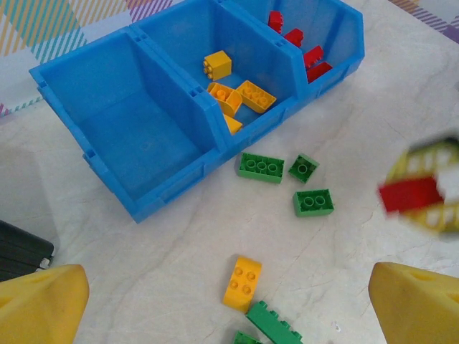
If I drag the yellow brick seen at x=241, y=288 straight toward the small green brick seen at x=310, y=203, which way does it move in the image, left or right?
Answer: Right
To guard the small green brick seen at x=310, y=203 against a sideways collision with the yellow brick seen at x=241, y=288, on which side of the small green brick seen at x=310, y=203 should a bumper go, left or right?
Answer: Left
If the gripper is at the image centre, which way, right or left, must it move in the image to get away from the green lego seen at x=303, y=166?
Answer: Left
